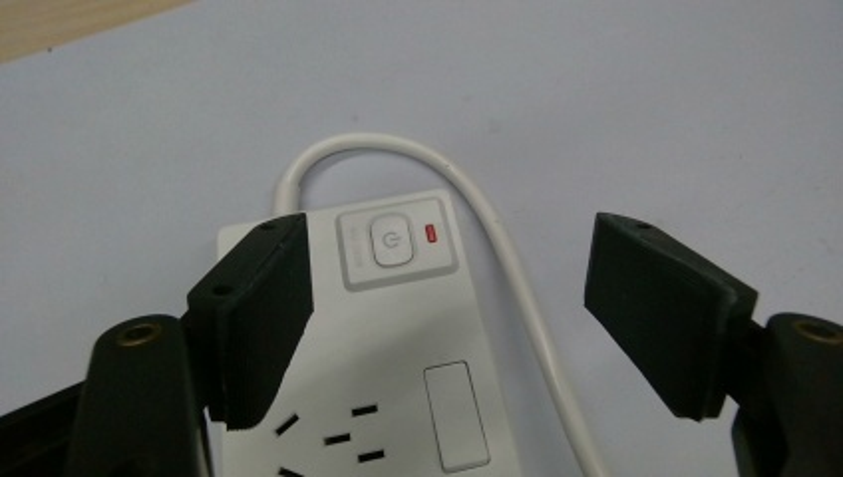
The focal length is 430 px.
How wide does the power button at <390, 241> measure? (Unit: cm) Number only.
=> 1.3
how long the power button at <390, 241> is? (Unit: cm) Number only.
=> 1.9
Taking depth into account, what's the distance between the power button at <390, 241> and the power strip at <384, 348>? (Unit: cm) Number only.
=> 3.6
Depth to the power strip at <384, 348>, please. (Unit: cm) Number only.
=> 13.6
